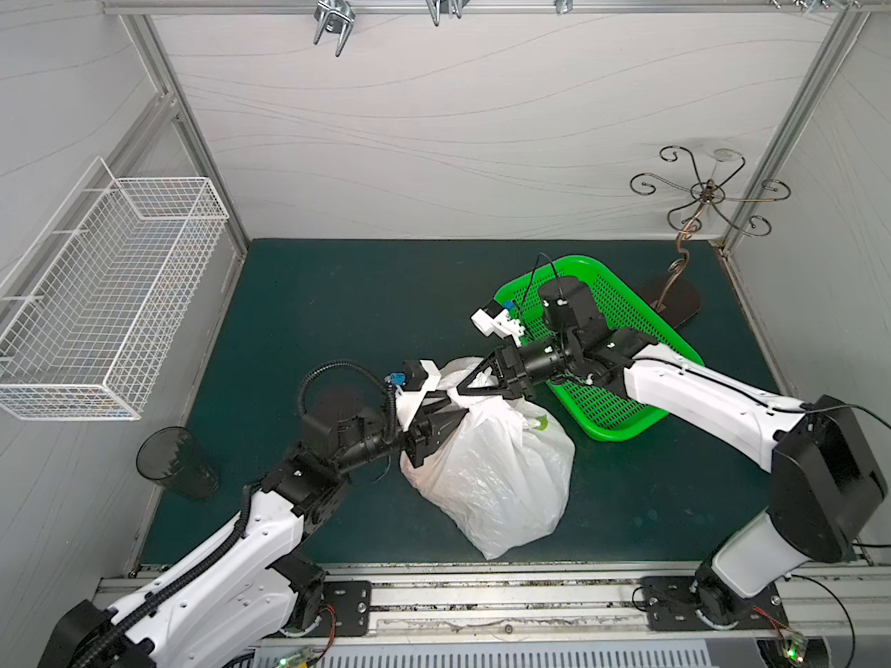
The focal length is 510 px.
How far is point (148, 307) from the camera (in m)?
0.617
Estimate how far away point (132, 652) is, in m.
0.411
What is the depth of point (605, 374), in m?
0.615
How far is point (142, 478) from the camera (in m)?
0.744
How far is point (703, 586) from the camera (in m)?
0.668
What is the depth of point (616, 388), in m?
0.621
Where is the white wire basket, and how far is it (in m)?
(81, 326), 0.692 m
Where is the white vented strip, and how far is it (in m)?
(704, 659), 0.715 m
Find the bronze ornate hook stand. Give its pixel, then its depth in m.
(672, 298), 1.072 m
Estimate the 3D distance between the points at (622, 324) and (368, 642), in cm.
70.6
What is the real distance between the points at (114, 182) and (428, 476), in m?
0.648
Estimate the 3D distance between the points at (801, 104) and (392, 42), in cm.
77.4
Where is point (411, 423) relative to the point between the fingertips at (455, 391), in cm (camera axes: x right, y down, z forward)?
-5.6, 2.8, -6.5
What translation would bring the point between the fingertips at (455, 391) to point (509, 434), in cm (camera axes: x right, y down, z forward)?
7.4, 5.1, -3.3
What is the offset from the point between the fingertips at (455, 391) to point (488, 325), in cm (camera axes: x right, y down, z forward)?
4.8, -9.3, 2.4
